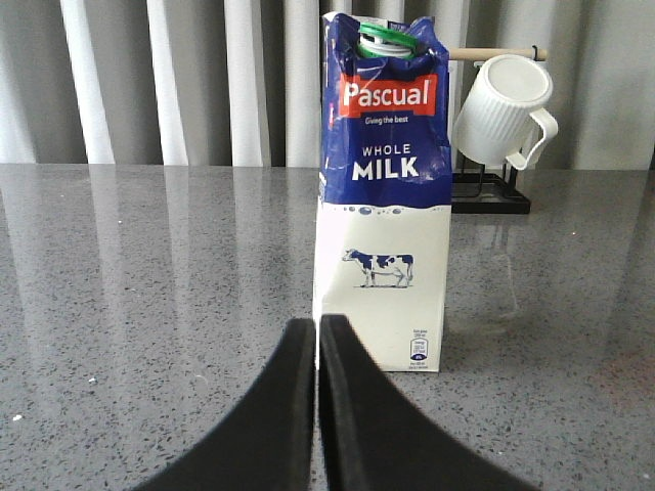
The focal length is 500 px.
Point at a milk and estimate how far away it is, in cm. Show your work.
Position in the image: (385, 195)
Endpoints: (320, 190), (451, 195)
Span in the image = √((451 − 320)² + (195 − 190)²) = 131 px
Actual span ≈ 6.9 cm
Depth = focal length × actual span / span in the image = 500 × 6.9 / 131 = 26.3 cm
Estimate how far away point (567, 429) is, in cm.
26.5
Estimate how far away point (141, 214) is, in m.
0.564
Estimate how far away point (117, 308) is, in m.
0.373
